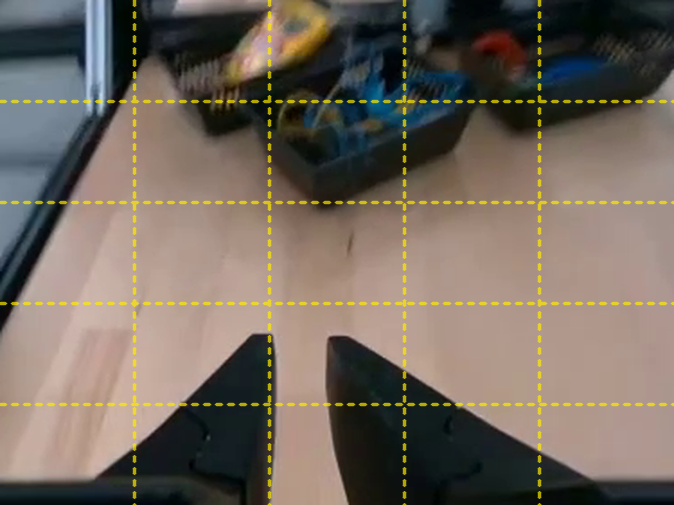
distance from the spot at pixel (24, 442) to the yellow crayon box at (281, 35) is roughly 15.8 inches
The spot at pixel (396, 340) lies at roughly 14.1 inches from the camera.
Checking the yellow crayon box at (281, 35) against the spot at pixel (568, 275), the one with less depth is the spot at pixel (568, 275).
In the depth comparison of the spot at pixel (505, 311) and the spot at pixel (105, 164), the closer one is the spot at pixel (505, 311).
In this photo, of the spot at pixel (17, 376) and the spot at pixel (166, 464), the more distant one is the spot at pixel (17, 376).
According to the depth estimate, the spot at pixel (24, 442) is 12.2 inches from the camera.
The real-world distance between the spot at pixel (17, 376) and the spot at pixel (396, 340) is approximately 9.3 inches.
